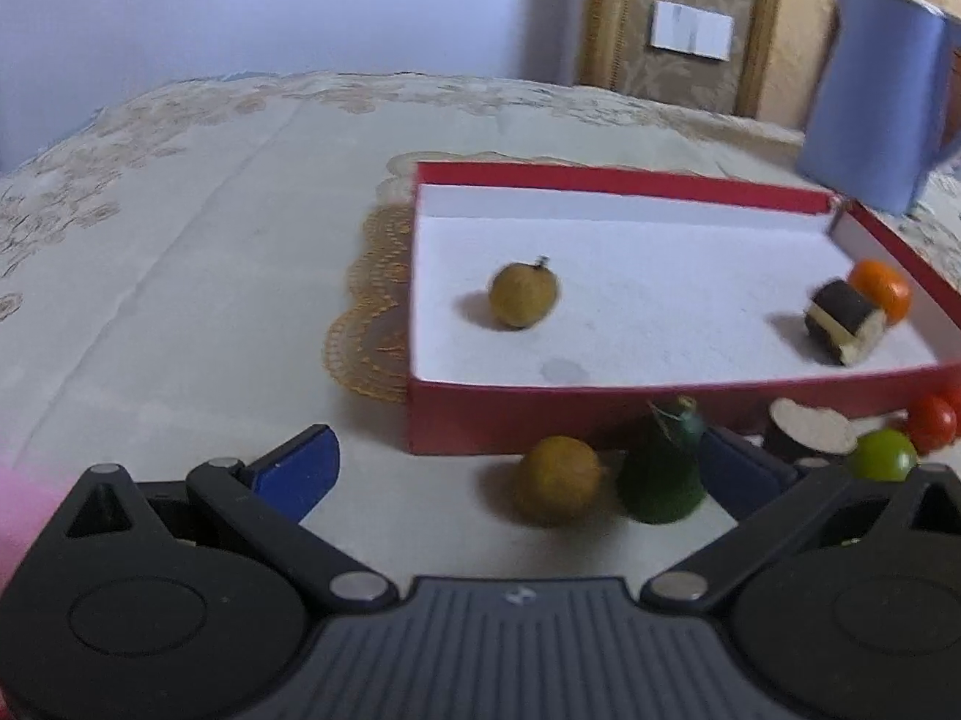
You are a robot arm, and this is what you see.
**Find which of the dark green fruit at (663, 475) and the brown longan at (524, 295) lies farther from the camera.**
Looks like the brown longan.

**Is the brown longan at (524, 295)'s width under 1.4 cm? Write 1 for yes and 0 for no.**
0

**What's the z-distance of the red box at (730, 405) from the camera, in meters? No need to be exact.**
0.17 m, roughly.

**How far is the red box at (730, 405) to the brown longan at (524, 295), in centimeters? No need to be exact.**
Approximately 9 cm.

